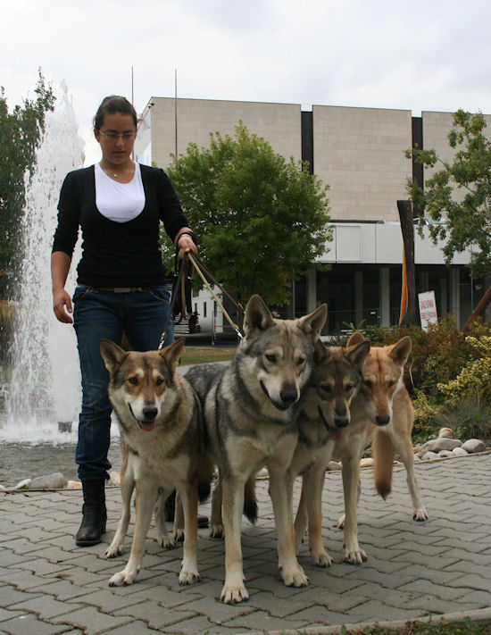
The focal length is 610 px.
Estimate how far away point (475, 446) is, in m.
7.758
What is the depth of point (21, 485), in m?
6.426
